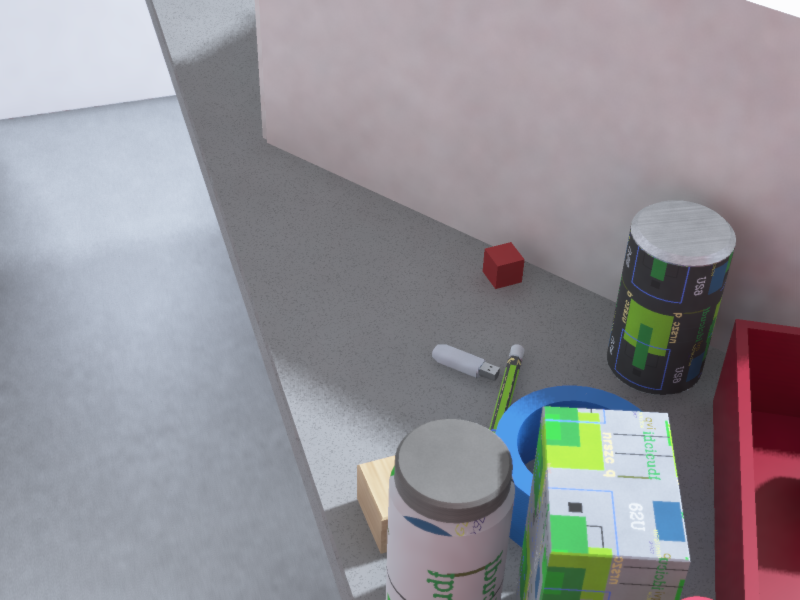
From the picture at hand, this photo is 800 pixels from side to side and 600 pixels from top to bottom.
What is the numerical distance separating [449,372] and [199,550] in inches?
35.93

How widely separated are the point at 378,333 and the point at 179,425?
1017 mm

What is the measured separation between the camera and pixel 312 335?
0.868m

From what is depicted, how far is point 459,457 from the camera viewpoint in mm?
610

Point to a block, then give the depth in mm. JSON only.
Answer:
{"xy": [503, 265], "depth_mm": 898}

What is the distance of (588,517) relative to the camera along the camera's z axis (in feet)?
1.816

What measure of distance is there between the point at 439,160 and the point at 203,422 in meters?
0.995

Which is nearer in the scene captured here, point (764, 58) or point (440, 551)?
point (440, 551)

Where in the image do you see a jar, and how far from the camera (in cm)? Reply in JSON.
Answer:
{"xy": [449, 513], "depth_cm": 59.1}

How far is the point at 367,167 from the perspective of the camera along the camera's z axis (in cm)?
98.9

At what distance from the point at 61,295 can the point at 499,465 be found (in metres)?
1.560

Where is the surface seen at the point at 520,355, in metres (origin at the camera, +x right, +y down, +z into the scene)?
(0.083, 0.038, 0.846)

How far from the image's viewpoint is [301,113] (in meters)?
1.002

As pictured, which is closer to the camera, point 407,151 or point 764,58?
point 764,58

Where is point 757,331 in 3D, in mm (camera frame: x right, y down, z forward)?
(226, 20, 773)

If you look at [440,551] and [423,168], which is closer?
[440,551]

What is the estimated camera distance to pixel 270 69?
996 millimetres

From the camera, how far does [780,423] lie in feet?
2.658

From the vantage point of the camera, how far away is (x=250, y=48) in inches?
46.01
